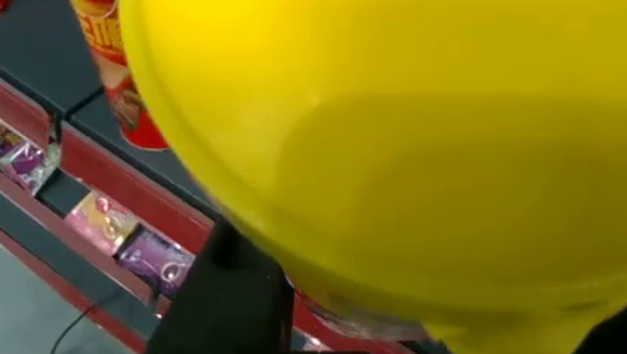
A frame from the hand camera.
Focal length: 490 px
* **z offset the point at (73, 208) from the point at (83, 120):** 0.407 m
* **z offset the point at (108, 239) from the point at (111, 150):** 0.390 m
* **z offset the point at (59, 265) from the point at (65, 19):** 0.659 m
